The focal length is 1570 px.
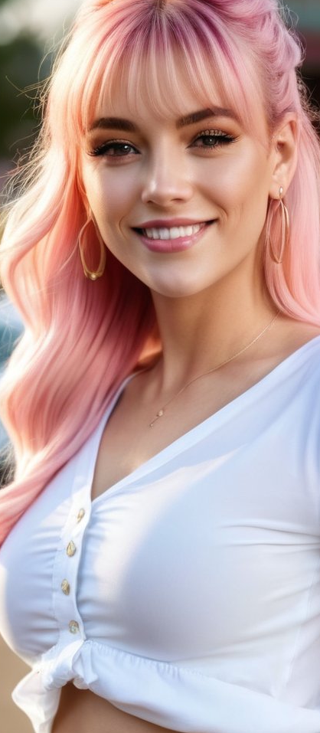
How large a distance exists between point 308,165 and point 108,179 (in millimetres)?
365

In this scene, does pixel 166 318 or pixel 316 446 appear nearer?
pixel 316 446

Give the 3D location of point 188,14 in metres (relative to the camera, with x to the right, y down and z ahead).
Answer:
(0.04, -0.50, 2.22)

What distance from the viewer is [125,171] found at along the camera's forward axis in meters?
2.25

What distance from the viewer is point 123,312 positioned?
106 inches

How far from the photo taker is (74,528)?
7.37ft

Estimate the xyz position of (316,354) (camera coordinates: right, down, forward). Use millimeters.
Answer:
(219, -17, 2195)

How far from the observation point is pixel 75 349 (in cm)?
268

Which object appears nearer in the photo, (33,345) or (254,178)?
(254,178)

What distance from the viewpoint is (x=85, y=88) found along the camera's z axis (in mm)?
2250

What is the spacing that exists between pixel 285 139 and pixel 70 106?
1.09 feet

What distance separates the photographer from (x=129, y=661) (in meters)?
2.09

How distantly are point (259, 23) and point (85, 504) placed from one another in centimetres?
75

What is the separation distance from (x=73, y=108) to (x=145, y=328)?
54 centimetres

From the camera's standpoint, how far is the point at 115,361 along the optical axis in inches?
105

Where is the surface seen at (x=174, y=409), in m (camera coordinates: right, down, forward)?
(0.02, 0.06, 2.36)

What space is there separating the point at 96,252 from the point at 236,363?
0.42 metres

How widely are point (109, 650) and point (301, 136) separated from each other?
0.85 meters

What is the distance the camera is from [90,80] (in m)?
2.23

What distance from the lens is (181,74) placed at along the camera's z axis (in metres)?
2.16
